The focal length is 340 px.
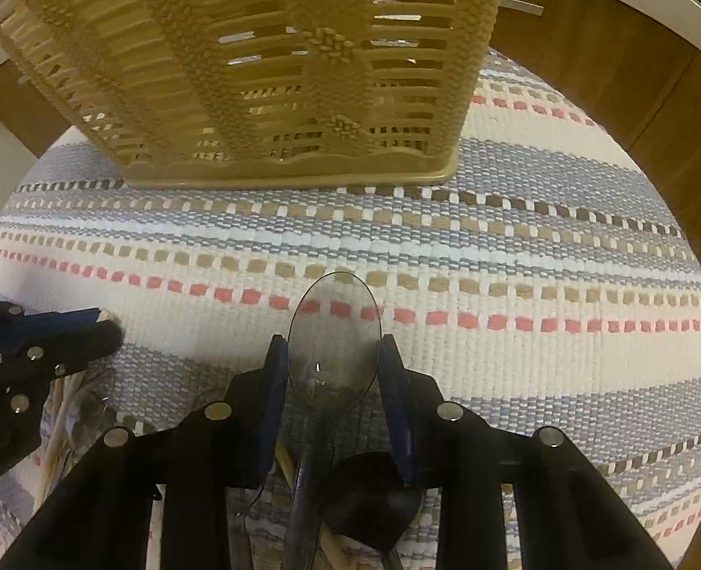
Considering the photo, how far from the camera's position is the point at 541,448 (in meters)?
0.064

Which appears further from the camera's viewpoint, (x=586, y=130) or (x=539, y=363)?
(x=586, y=130)

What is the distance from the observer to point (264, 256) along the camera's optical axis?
0.146 metres

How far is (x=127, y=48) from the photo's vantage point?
72 mm

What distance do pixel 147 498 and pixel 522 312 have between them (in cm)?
14.6

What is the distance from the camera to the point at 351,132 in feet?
0.398

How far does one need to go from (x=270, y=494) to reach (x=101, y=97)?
0.569 ft

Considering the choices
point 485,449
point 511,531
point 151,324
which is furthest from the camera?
point 151,324

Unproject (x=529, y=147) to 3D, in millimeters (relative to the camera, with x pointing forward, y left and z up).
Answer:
(154, -97, 72)

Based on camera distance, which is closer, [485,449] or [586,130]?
[485,449]

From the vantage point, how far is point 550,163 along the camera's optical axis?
0.496 feet

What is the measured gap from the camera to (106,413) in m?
0.128

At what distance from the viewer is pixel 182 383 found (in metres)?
0.132

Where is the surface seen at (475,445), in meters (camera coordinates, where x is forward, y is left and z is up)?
(0.067, -0.028, -0.036)

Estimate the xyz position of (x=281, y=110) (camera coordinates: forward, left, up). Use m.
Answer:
(0.108, 0.024, 0.062)

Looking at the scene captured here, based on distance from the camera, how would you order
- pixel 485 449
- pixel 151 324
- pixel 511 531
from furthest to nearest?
pixel 151 324 → pixel 511 531 → pixel 485 449

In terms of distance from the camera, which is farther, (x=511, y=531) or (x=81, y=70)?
(x=511, y=531)

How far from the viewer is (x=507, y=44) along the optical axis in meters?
0.246

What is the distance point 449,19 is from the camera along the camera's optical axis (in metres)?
0.070

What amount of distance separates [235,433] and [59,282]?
6.63 inches

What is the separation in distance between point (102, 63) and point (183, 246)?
9.4cm

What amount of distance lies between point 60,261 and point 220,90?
0.509ft

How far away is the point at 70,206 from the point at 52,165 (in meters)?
0.066
